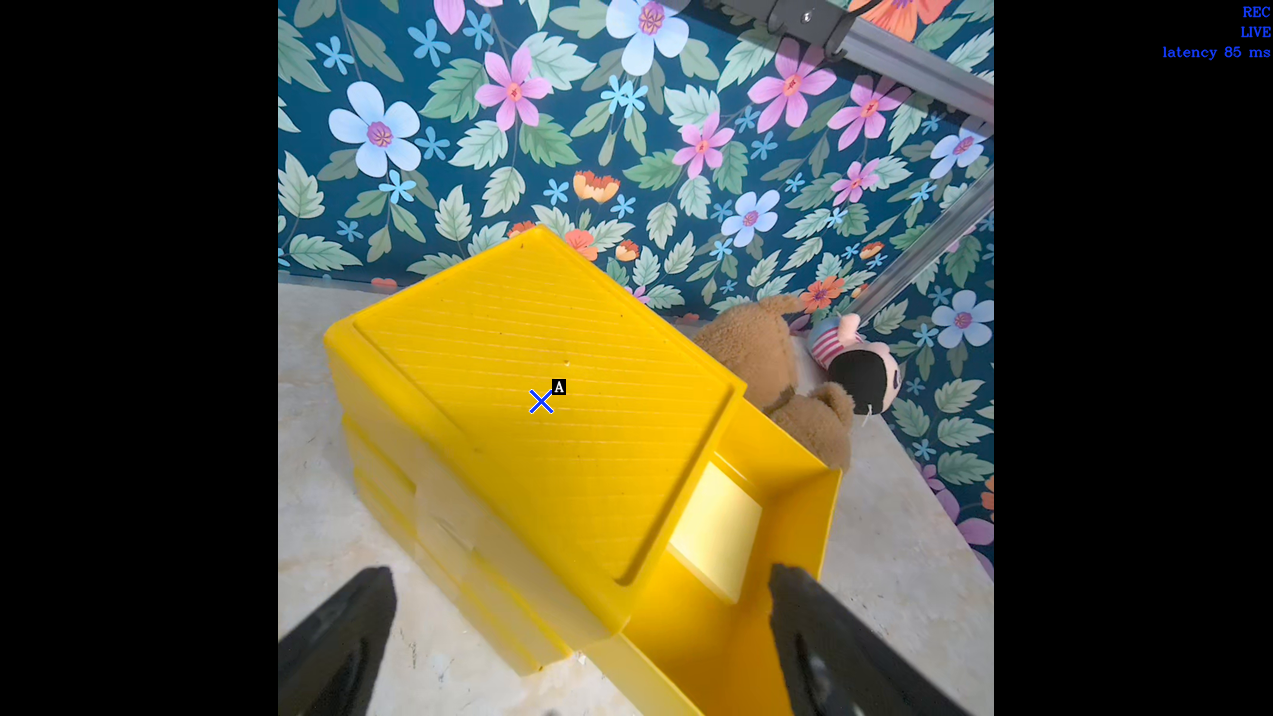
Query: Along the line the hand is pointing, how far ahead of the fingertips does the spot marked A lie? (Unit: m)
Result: 0.13 metres
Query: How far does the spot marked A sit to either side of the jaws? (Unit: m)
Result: Left by 0.03 metres
